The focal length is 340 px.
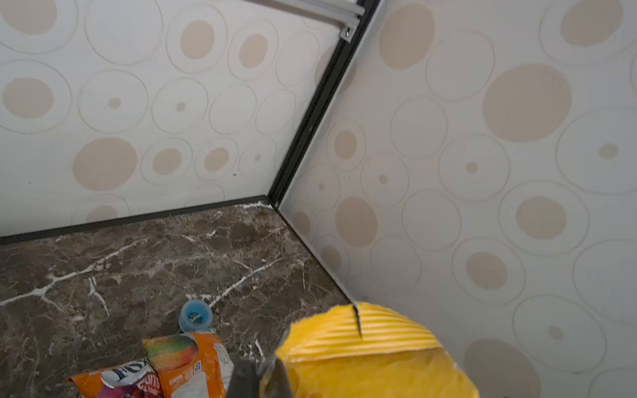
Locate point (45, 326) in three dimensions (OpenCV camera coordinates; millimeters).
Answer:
(-359, 158, 398)

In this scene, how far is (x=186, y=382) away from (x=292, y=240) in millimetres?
405

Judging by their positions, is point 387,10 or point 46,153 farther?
point 387,10

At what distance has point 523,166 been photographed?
1.871 ft

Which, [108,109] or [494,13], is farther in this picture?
[494,13]

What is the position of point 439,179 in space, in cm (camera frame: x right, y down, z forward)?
(20.3, -3.4, 65.0)

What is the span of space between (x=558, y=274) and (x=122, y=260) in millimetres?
658

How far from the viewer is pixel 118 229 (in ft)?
1.833

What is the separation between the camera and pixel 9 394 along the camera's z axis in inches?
13.15

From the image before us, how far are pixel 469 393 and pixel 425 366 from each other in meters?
0.014

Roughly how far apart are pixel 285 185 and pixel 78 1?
578mm

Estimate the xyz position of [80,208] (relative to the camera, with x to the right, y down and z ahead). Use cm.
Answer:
(-42.1, 1.6, 54.0)

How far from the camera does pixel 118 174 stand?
1.822 feet

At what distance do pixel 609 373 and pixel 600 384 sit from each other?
2.0 centimetres

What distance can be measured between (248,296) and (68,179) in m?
0.356

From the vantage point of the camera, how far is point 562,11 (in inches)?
20.54

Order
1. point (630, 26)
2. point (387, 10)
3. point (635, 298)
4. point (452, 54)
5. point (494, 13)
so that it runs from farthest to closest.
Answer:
point (387, 10), point (452, 54), point (494, 13), point (635, 298), point (630, 26)

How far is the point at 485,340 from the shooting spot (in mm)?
637

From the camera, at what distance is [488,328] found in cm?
63.2

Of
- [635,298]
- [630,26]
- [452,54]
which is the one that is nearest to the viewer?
[630,26]

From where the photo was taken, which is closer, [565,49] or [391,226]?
[565,49]

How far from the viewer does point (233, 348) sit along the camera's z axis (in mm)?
515

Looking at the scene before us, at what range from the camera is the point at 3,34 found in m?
0.331
